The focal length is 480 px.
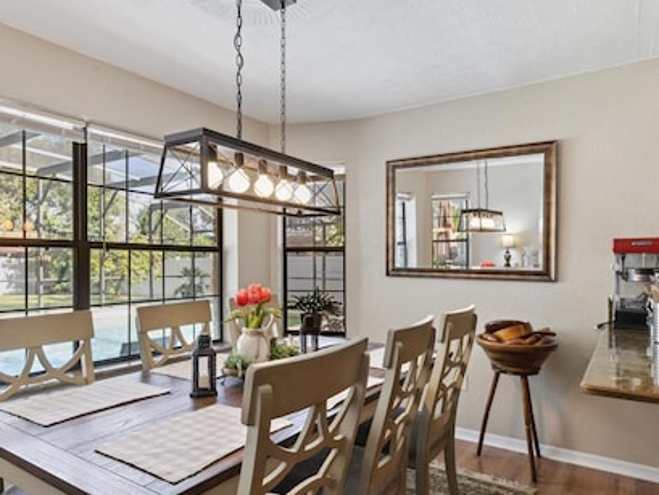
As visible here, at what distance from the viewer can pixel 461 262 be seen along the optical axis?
11.8 feet

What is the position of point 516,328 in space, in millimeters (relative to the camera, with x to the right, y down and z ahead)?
(1168, 515, 3127)

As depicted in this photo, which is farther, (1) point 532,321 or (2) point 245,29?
(1) point 532,321

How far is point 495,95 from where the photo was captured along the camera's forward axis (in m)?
3.51

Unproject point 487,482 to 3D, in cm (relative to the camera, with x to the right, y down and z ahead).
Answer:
(91, 137, 283)

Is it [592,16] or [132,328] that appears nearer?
[592,16]

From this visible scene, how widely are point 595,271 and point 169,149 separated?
107 inches

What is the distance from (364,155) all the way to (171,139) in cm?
240

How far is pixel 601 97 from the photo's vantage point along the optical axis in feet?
10.5

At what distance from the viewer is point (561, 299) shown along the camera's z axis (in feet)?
10.7

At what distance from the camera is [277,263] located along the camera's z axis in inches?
165

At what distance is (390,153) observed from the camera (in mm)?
3887

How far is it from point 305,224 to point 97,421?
9.33 feet

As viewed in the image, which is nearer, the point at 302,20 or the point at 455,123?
the point at 302,20

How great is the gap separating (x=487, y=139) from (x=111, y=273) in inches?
108

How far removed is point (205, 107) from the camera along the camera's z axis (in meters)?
3.58

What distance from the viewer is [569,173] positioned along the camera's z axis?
3.27m

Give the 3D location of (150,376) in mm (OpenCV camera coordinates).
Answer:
(-818, 587, 2075)

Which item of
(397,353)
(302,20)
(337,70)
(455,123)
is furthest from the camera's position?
(455,123)

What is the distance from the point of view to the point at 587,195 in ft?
10.6

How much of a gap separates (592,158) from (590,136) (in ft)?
0.47

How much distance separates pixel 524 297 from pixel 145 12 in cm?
289

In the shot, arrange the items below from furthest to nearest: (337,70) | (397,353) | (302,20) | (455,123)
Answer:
(455,123), (337,70), (302,20), (397,353)
